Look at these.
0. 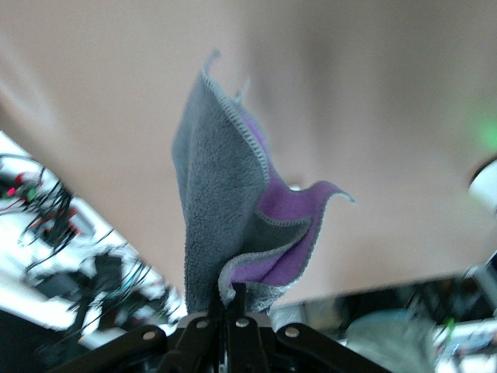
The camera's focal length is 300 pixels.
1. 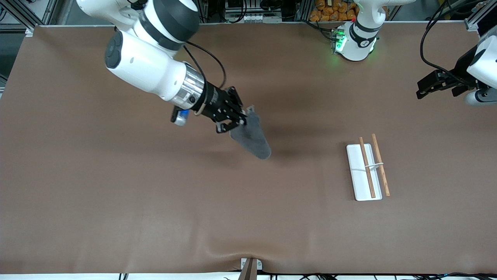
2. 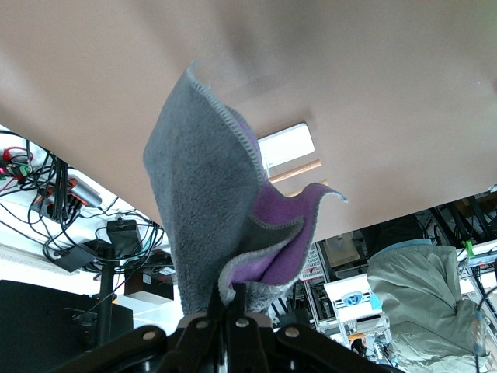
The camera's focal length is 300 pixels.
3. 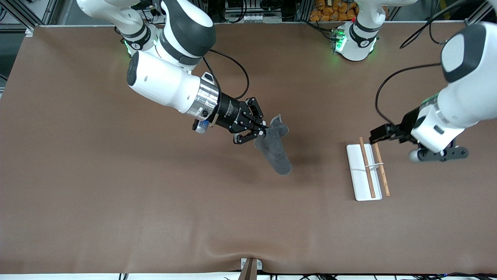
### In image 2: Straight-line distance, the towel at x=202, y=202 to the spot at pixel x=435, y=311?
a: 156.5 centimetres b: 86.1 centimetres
a: 156.5 centimetres

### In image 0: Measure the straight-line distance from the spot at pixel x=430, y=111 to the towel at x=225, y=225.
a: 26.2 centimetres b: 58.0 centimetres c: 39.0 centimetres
b: 58.0 centimetres

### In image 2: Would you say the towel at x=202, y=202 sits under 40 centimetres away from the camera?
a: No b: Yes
b: Yes

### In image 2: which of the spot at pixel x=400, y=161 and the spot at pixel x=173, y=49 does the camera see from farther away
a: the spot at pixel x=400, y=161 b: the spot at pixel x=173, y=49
a: the spot at pixel x=400, y=161

